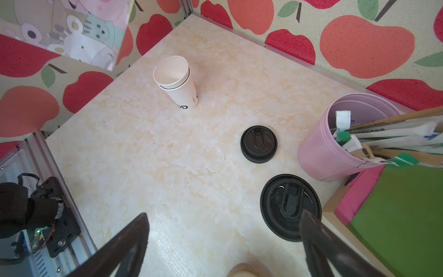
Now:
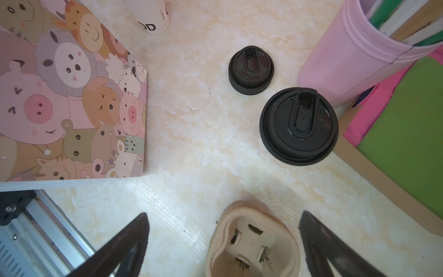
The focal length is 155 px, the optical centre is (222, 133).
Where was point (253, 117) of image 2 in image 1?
[260, 183]
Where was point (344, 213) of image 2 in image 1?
out of view
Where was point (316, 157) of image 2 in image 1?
hidden
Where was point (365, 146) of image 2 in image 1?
[356, 224]
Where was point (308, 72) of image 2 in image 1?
[304, 152]
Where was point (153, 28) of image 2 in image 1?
[186, 107]
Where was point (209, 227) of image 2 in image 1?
out of view
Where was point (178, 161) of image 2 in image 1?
[194, 216]
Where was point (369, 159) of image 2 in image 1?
[360, 238]
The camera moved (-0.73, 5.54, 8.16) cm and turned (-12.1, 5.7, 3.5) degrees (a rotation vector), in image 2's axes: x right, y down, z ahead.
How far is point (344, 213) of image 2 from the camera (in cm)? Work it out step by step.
In image 1: out of view, so can't triangulate
Depth ~ 26.6 cm
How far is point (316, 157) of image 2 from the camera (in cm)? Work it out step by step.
In image 1: hidden, so can't triangulate
Depth ~ 17.5 cm
